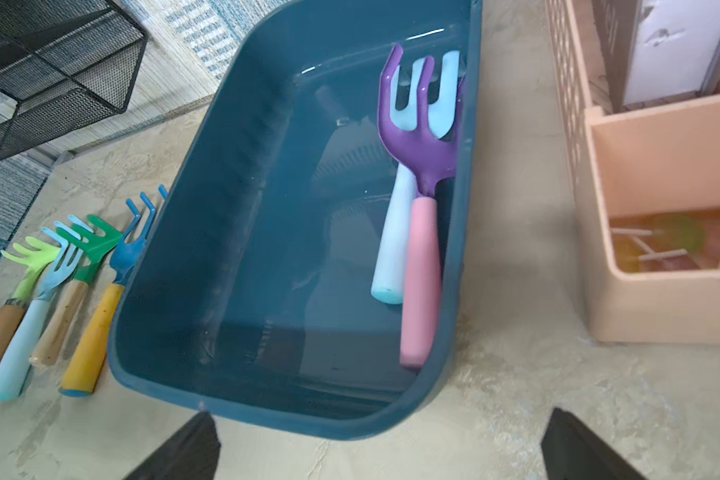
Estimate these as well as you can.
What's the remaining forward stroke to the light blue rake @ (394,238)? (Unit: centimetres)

Approximately 15.8 centimetres.

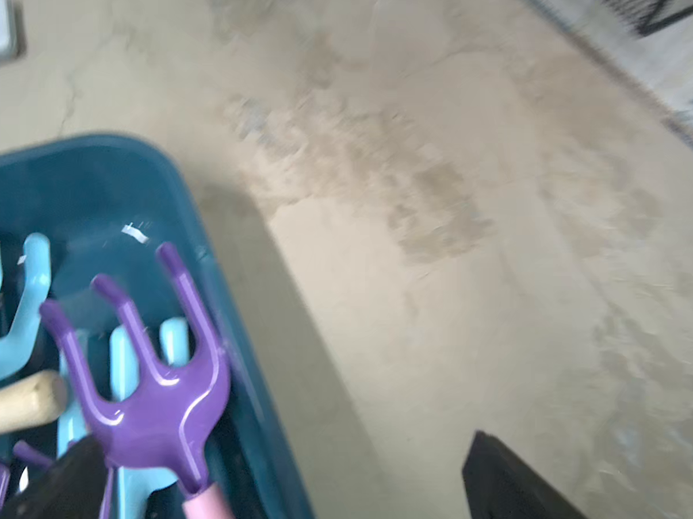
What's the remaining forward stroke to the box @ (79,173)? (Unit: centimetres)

Approximately 17.7 centimetres.

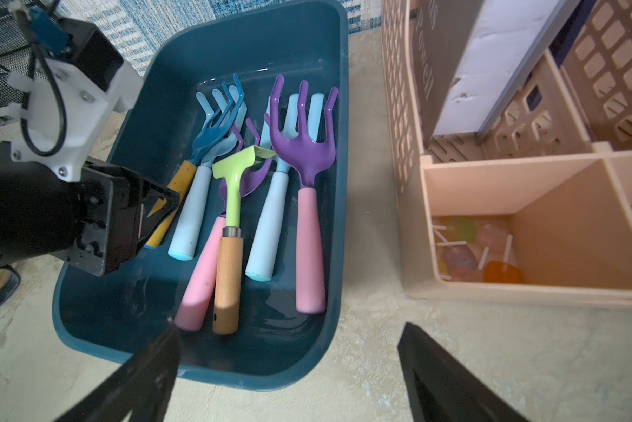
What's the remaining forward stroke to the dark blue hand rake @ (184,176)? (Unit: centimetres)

Approximately 20.8 centimetres.

